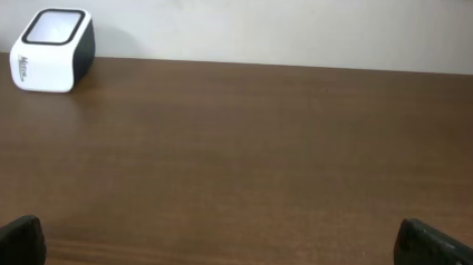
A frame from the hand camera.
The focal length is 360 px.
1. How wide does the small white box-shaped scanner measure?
12 centimeters
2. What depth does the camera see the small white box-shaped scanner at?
50 centimeters
